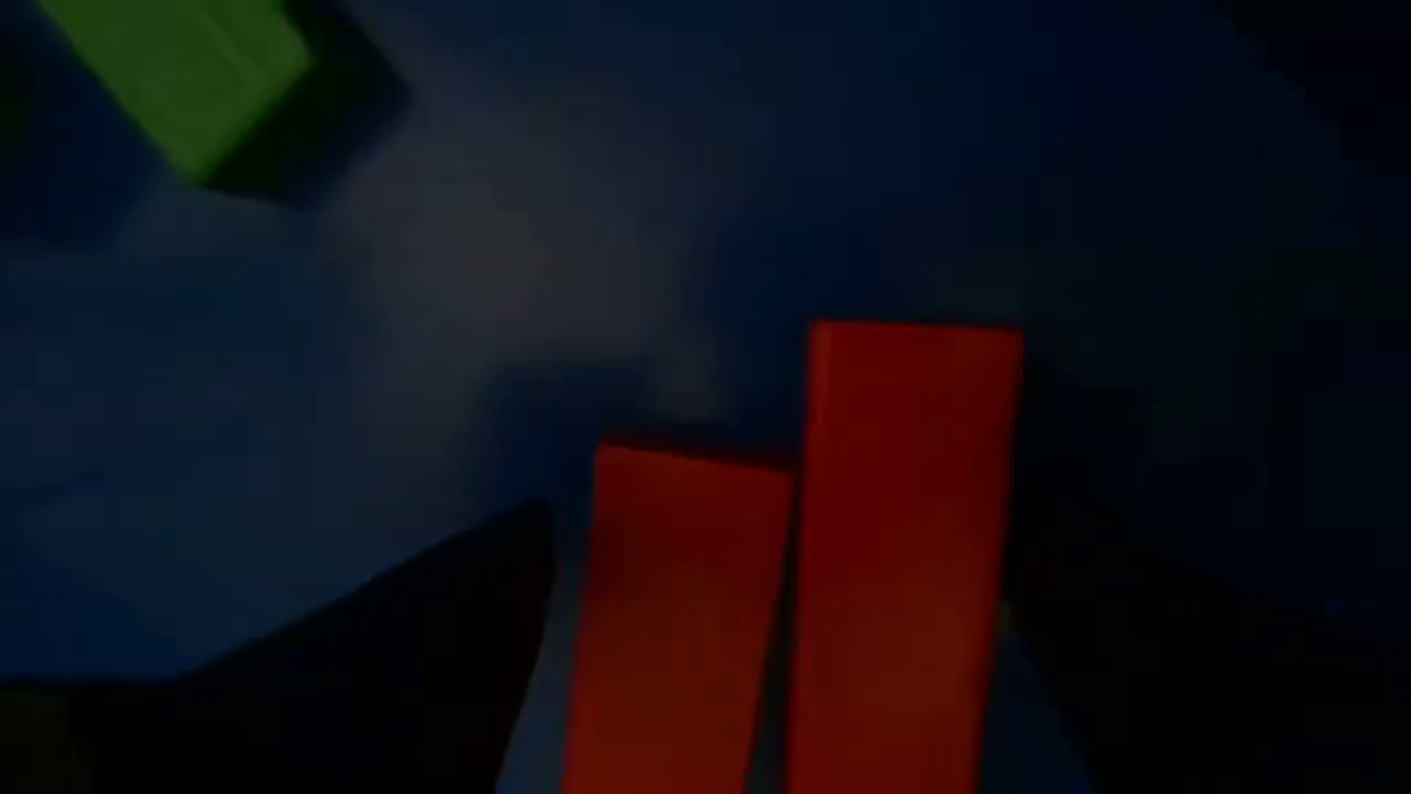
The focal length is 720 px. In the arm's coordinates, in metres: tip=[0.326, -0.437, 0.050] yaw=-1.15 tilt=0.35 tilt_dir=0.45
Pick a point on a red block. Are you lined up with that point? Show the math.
Red block: pixel (913, 384)
Going straight down, the gripper lands at: (780, 521)
Error right in the image ≈ 0.018 m
Error up in the image ≈ 0.020 m
Image right, in the arm's axes = (cos(yaw), sin(yaw)) = (cos(-1.15), sin(-1.15)) = (0.408, -0.913)
Image up, in the arm's axes = (-sin(yaw), cos(yaw)) = (0.913, 0.408)
Move = error right · image right + error up · image up = 0.018 · (0.408, -0.913) + 0.020 · (0.913, 0.408) = (0.026, -0.008) m
Goal = tip + move = (0.326, -0.437) + (0.026, -0.008) = (0.352, -0.445) m
Distance to move = √(0.026² + (-0.008)²) = 0.027 m
Lined up (within 0.02 m)? 0.027 ≥ 0.02, so no
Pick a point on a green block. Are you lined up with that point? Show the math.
Green block: pixel (199, 62)
Going straight down, the gripper lands at: (780, 521)
Error right in the image ≈ -0.087 m
Error up in the image ≈ 0.068 m
Image right, in the arm's axes = (cos(yaw), sin(yaw)) = (cos(-1.15), sin(-1.15)) = (0.408, -0.913)
Image up, in the arm's axes = (-sin(yaw), cos(yaw)) = (0.913, 0.408)
Move = error right · image right + error up · image up = -0.087 · (0.408, -0.913) + 0.068 · (0.913, 0.408) = (0.027, 0.107) m
Goal = tip + move = (0.326, -0.437) + (0.027, 0.107) = (0.353, -0.330) m
Distance to move = √(0.027² + 0.107²) = 0.110 m
Lined up (within 0.02 m)? 0.110 ≥ 0.02, so no
